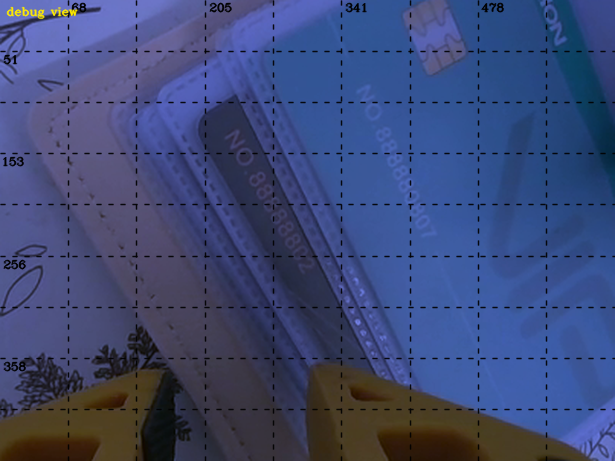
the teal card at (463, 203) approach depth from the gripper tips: 1.9 centimeters
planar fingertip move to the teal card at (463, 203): right by 3.7 centimeters, up by 2.4 centimeters
